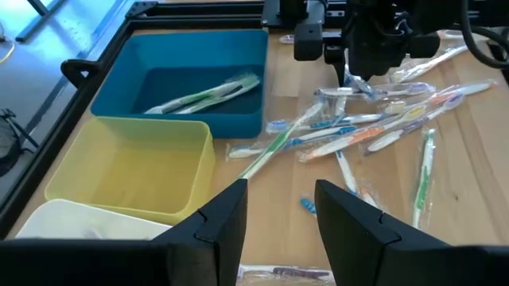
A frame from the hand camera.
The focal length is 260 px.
To get the yellow bin located at x=135, y=170 more centred, should the arm rotate the camera a bit left? Return JSON.
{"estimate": "yes"}
If the robot turns its camera a little to the right, does the yellow bin located at x=135, y=170 move toward the middle of the view? Return JSON.
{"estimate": "no"}
